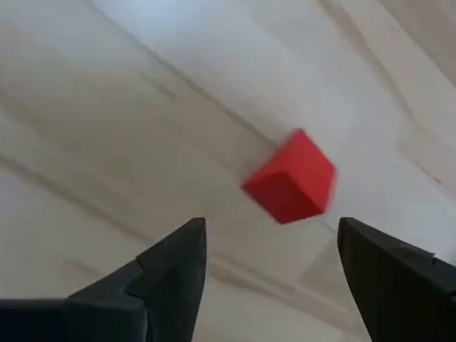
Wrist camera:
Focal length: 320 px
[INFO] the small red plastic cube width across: 39 mm
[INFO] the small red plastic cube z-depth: 140 mm
